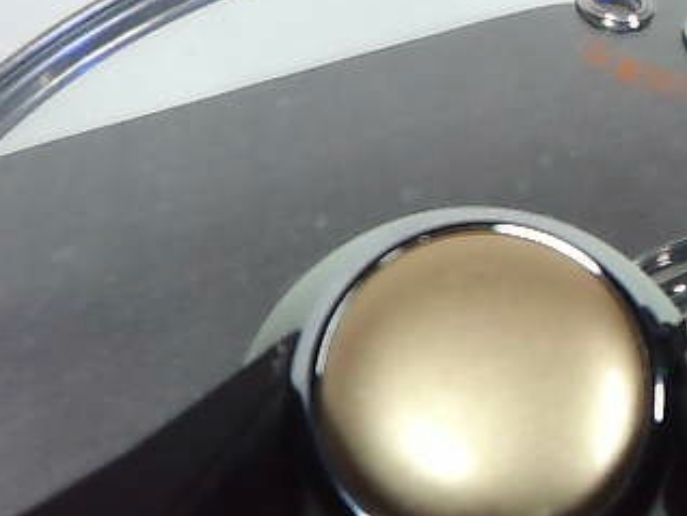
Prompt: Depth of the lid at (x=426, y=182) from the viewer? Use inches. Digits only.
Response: 28

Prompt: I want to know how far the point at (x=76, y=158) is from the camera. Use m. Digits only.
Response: 0.84

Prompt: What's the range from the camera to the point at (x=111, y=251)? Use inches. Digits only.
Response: 29

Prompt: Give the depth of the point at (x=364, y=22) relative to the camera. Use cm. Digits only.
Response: 83

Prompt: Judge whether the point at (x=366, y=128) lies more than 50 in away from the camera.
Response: no

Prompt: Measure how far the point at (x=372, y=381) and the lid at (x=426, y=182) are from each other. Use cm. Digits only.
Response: 60

